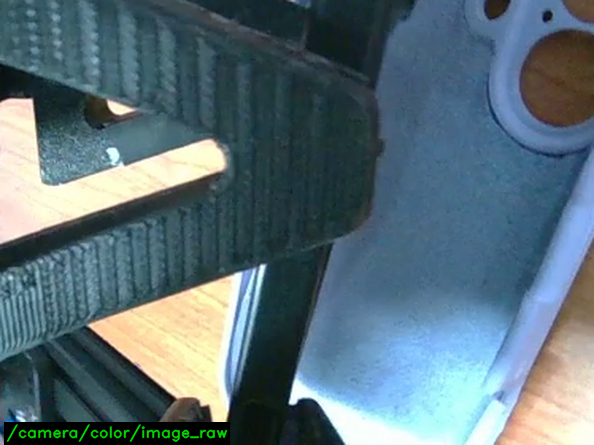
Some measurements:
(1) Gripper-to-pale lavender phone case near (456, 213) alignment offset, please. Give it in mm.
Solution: Slide 41mm right and 15mm up.
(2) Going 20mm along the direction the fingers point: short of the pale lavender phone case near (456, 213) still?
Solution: Yes
